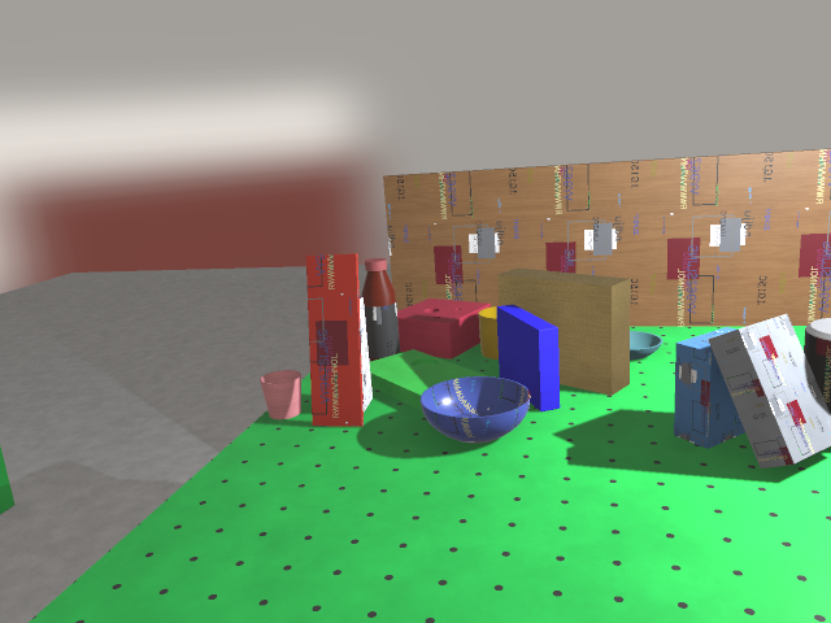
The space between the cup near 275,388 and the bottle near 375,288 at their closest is 15.1 cm.
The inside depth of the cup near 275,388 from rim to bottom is 4.3 cm.
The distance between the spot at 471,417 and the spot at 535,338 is 14.0 cm.
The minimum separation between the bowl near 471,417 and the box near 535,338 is 2.9 cm.
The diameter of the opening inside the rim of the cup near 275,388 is 4.6 cm.
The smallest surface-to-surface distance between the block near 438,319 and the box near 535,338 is 10.8 cm.
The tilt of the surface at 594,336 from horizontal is 90°.
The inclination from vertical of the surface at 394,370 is 90°.
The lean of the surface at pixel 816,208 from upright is 0°.
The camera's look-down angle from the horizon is 14°.
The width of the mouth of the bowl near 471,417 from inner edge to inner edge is 11.3 cm.
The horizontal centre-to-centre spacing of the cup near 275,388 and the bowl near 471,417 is 24.2 cm.
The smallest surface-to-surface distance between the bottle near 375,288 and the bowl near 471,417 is 19.6 cm.
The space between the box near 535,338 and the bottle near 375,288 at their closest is 15.8 cm.
